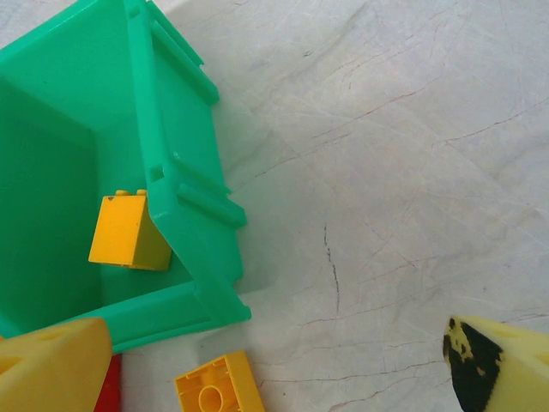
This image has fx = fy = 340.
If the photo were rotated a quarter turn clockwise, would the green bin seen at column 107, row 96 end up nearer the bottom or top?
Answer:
top
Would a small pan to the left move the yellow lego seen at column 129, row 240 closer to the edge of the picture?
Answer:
no
